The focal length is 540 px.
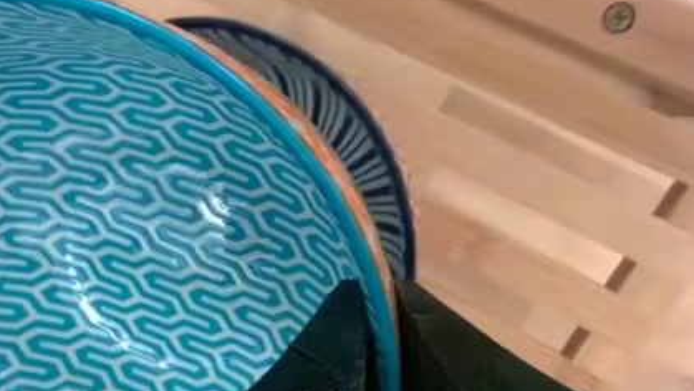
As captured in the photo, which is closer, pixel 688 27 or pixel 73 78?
pixel 73 78

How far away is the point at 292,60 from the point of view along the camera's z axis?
155mm

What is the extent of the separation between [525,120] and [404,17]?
5.3 cm

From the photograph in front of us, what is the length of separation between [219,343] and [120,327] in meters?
0.027

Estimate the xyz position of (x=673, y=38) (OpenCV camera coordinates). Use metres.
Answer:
(0.097, -0.046, 0.163)

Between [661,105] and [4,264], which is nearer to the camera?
[4,264]

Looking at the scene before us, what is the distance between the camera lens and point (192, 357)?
136mm

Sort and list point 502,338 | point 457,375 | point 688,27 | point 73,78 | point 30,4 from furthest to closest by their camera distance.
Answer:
point 502,338 → point 688,27 → point 73,78 → point 30,4 → point 457,375

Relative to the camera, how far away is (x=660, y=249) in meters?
0.170

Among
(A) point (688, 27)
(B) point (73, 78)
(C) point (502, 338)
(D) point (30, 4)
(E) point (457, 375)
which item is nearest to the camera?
(E) point (457, 375)

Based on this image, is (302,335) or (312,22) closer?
(302,335)

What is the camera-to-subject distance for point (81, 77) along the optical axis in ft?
0.387

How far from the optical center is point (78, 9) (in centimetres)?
9.1

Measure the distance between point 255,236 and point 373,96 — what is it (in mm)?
82

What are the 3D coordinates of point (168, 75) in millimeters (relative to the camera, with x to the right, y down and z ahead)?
(-38, -25, 115)

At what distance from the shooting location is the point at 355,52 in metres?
0.191

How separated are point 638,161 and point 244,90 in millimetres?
133

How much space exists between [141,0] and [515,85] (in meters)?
0.147

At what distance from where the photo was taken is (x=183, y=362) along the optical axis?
136mm

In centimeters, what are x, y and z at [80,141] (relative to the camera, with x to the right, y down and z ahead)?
(-6.3, -1.3, 12.7)

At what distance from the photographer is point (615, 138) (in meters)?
0.171

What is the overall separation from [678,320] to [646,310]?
0.186 meters

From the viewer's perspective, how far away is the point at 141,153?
0.128 m
